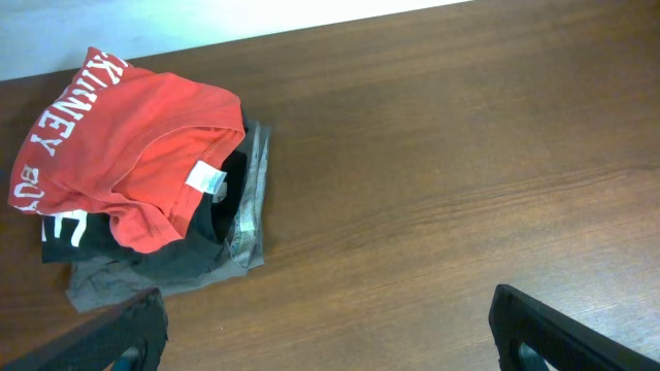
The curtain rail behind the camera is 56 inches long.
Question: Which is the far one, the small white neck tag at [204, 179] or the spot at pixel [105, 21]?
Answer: The spot at pixel [105, 21]

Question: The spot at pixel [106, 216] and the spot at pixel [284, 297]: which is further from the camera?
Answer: The spot at pixel [284, 297]

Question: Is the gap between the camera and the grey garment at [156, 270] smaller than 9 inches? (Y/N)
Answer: N

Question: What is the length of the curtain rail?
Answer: The curtain rail is 56 inches long.

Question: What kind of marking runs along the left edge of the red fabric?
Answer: It has large white printed capital letters.

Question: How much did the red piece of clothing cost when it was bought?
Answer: The photo can't tell us what it cost.

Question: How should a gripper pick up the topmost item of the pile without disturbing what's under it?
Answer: Pinch a loose fold and lift gently.

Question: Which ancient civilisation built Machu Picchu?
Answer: The Inca

